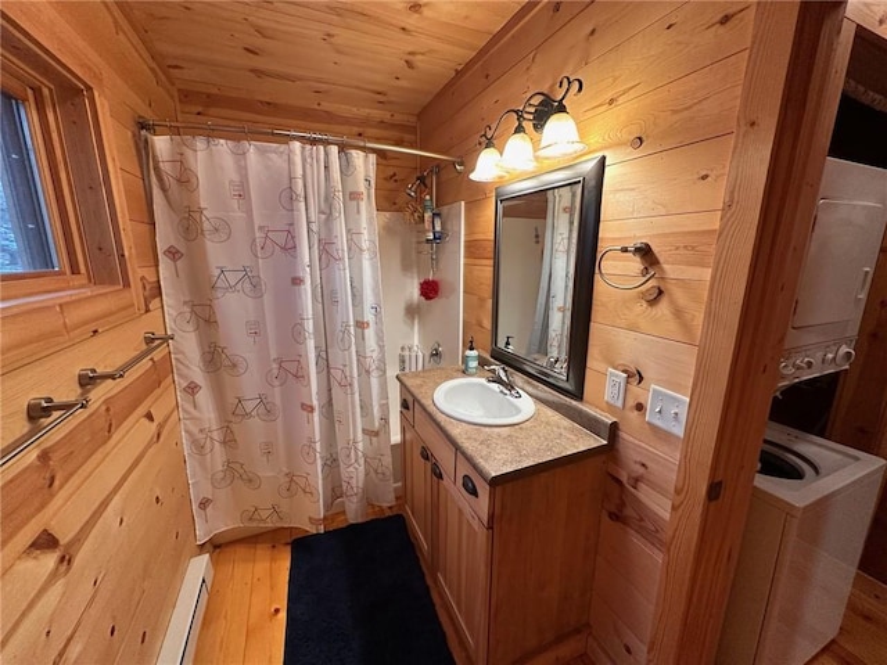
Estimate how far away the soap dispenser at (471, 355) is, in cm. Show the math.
Edge pixels: (472, 336), (470, 374)
Real size ≈ 18.7 cm
Apparent size = √((472 - 470)² + (374 - 336)²) = 38 px
Focal length ≈ 360 px
Depth = focal length · real size / apparent size = 360 · 18.7 / 38 = 177.2 cm
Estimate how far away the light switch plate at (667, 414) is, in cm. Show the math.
Edge pixels: (647, 403), (686, 418)
Real size ≈ 11.3 cm
Apparent size = √((686 - 647)² + (418 - 403)²) = 42 px
Depth = focal length · real size / apparent size = 360 · 11.3 / 42 = 96.9 cm
